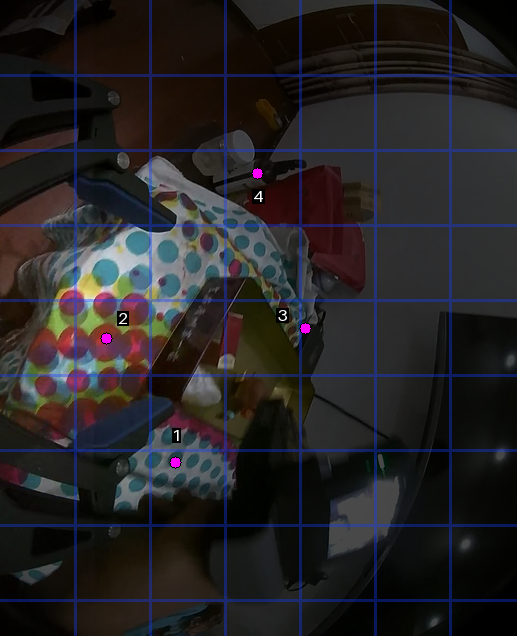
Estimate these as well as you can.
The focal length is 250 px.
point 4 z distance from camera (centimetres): 40.1
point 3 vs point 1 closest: point 1
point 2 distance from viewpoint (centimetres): 18.9
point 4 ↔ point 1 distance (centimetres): 48.2
